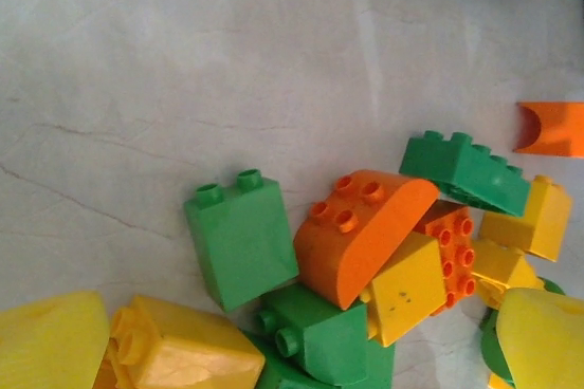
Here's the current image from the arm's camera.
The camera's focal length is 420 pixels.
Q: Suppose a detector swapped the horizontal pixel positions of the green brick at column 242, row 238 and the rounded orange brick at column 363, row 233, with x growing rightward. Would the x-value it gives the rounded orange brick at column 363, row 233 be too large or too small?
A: too small
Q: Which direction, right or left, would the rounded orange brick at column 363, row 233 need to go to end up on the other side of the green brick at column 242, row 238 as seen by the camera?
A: left
